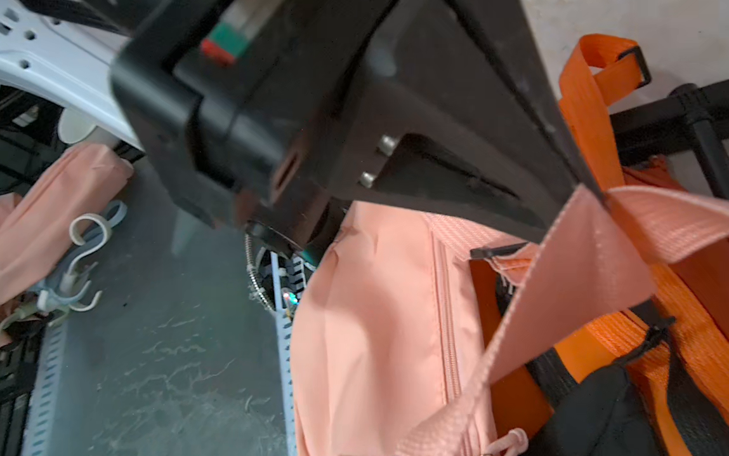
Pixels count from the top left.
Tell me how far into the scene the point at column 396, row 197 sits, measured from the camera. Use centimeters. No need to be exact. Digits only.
13
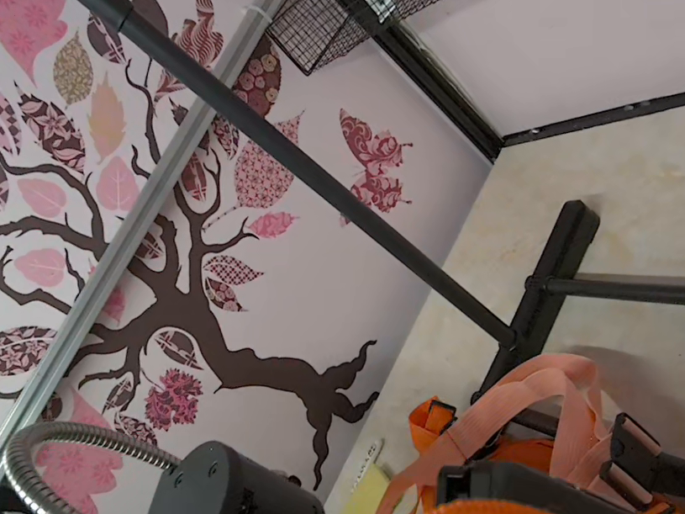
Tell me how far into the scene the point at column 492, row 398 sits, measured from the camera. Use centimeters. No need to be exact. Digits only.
60
